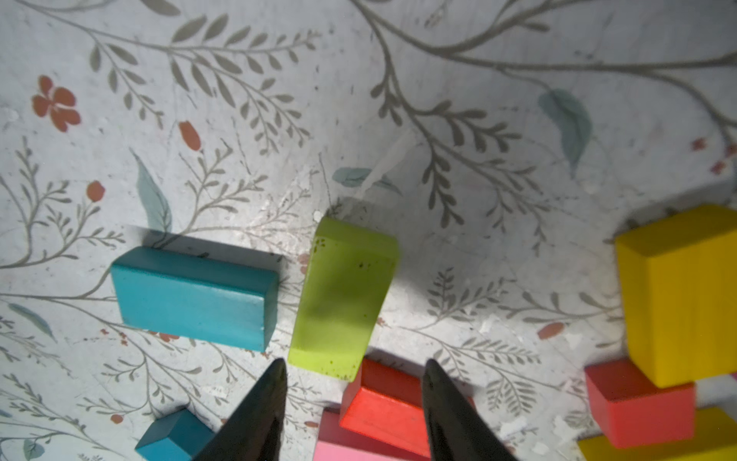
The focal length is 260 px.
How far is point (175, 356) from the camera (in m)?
0.135
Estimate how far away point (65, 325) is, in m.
0.133
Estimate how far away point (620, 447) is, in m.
0.111
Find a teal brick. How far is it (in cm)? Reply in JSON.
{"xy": [182, 295], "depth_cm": 9.9}
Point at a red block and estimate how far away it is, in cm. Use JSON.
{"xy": [641, 413], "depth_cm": 10.3}
